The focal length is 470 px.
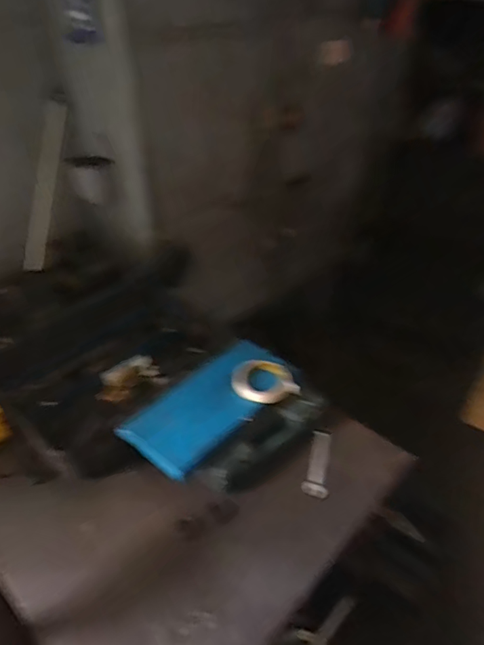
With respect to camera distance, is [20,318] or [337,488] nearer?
[337,488]

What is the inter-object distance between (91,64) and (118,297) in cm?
54.7

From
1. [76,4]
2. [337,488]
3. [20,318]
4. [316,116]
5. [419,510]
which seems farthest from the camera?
[316,116]

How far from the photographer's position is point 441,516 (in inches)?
68.84

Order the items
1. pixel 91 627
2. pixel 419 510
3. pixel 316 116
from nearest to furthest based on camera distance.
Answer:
1. pixel 91 627
2. pixel 419 510
3. pixel 316 116

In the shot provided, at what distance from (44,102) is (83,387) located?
753 millimetres

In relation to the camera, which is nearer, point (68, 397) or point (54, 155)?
point (68, 397)

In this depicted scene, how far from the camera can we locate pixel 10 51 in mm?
1153

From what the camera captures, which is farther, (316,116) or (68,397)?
(316,116)

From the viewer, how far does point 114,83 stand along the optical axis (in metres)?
1.06

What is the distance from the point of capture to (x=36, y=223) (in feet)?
3.93

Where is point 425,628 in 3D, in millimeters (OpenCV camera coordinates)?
(477, 797, 1227)

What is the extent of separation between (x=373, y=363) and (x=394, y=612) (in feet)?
3.55

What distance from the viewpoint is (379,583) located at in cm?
127.8

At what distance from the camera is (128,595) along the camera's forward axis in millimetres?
701

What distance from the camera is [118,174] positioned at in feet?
3.84

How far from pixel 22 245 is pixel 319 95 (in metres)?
1.27

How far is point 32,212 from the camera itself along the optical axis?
3.931 feet

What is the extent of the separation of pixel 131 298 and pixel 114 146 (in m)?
0.37

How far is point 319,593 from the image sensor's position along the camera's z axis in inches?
50.54

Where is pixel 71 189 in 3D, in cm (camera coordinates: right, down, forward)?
(-43.1, -33.7, 119.2)

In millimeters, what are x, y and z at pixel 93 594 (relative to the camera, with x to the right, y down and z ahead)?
(-218, 400, 693)

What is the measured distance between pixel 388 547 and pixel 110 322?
0.98 meters
